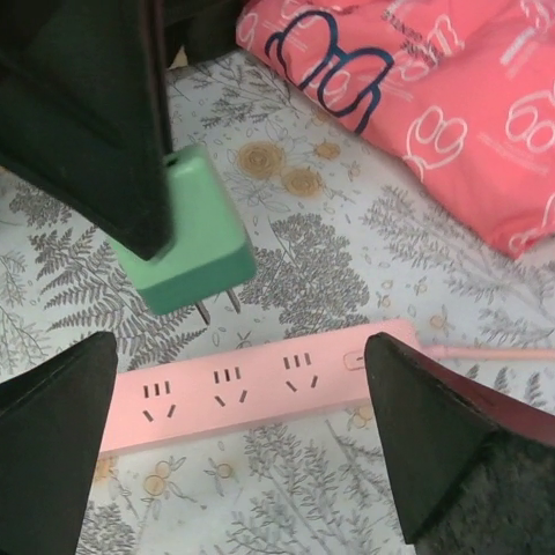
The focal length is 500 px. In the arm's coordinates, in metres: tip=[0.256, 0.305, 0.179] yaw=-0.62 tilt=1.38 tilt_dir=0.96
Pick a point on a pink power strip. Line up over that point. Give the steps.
Pink power strip: pixel (280, 380)
Where the gripper would land: (260, 454)
Error right in the image ~ 0.013 m
Error up in the image ~ 0.035 m
Image right, in the arm's axes = (cos(yaw), sin(yaw)) = (cos(-0.62), sin(-0.62)) = (0.814, -0.581)
Image up, in the arm's axes = (-sin(yaw), cos(yaw)) = (0.581, 0.814)
Move = error right * image right + error up * image up = 0.013 * (0.814, -0.581) + 0.035 * (0.581, 0.814) = (0.031, 0.021) m
New position = tip + move = (0.256, 0.305) + (0.031, 0.021) = (0.287, 0.326) m
Distance to move = sqrt(0.031**2 + 0.021**2) = 0.037 m
Lined up before moving (within 0.02 m)? 0.037 >= 0.02, so no
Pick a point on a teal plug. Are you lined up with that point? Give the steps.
Teal plug: pixel (206, 263)
Where the gripper would land: (260, 454)
Error right in the image ~ -0.011 m
Error up in the image ~ 0.027 m
Image right, in the arm's axes = (cos(yaw), sin(yaw)) = (cos(-0.62), sin(-0.62)) = (0.814, -0.581)
Image up, in the arm's axes = (-sin(yaw), cos(yaw)) = (0.581, 0.814)
Move = error right * image right + error up * image up = -0.011 * (0.814, -0.581) + 0.027 * (0.581, 0.814) = (0.007, 0.028) m
New position = tip + move = (0.256, 0.305) + (0.007, 0.028) = (0.263, 0.333) m
Distance to move = sqrt(0.007**2 + 0.028**2) = 0.029 m
Lined up (within 0.02 m)? 0.029 >= 0.02, so no
